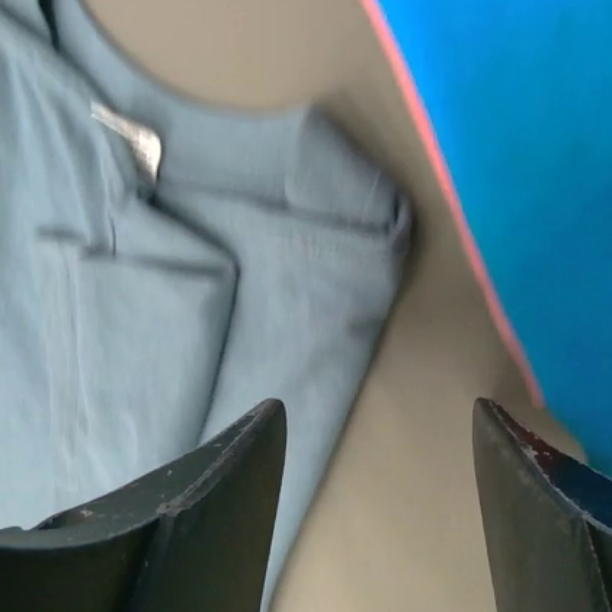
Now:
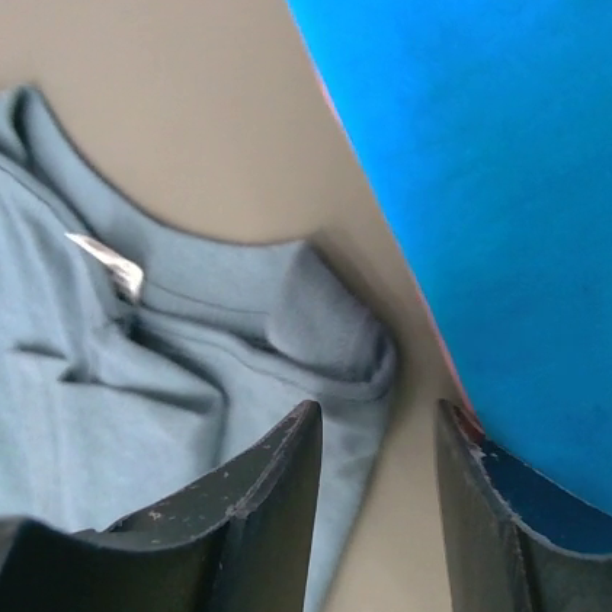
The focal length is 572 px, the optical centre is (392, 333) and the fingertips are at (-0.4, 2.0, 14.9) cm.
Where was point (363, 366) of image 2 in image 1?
[380, 221]
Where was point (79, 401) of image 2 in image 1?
[97, 276]
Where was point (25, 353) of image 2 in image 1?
[47, 238]
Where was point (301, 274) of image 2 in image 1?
[316, 139]
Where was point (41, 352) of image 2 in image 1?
[62, 235]
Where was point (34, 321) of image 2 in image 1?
[56, 203]
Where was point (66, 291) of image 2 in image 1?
[87, 170]
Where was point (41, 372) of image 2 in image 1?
[62, 257]
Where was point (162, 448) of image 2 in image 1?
[174, 319]
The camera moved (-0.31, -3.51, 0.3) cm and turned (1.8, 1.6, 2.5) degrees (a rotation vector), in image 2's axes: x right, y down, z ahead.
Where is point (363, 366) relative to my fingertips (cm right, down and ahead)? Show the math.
In image 1: (380, 221)
Lens distortion: small
With the camera's turn undone = (380, 221) rotated by (-1.8, -1.6, -2.5) degrees = (360, 240)
Shift in y = 240 - 366 = -126 px
Pixels from centre = 240 - 333 = -93 px
Depth = (focal length · move down - pixels from centre · move ahead) / shift = (572 · (-3.51) - (-93) · 0.3) / (-126) = (-2007.72 - (-27.9)) / (-126) = -1979.82 / (-126) = 15.7 cm
Right of the camera = (x - centre x) · depth / focal length = (363 - 392) · 15.7 / 572 = -0.8 cm
Down from the camera = (y - centre y) · depth / focal length = (366 - 333) · 15.7 / 572 = 0.9 cm
Offset = (right, down, depth) - fingertips = (-0.8, 0.9, 15.7) - (-0.4, 2.0, 14.9) = (-0.4, -1.1, 0.8) cm
Would closing now pinch that exact spot? maybe
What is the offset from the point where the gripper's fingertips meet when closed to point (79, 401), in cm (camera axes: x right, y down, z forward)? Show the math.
In image 1: (97, 276)
Lens distortion: small
With the camera's turn undone = (97, 276) rotated by (-1.8, -1.6, -2.5) degrees = (75, 307)
Shift in y = 307 - 401 = -94 px
Pixels from centre = 307 - 333 = -26 px
Depth = (focal length · move down - pixels from centre · move ahead) / shift = (572 · (-3.51) - (-26) · 0.3) / (-94) = (-2007.72 - (-7.8)) / (-94) = -1999.92 / (-94) = 21.3 cm
Right of the camera ≈ -11.8 cm
Down from the camera ≈ 2.6 cm
Offset = (right, down, depth) - fingertips = (-11.8, 2.6, 21.3) - (-0.4, 2.0, 14.9) = (-11.4, 0.6, 6.4) cm
Would closing now pinch that exact spot? no
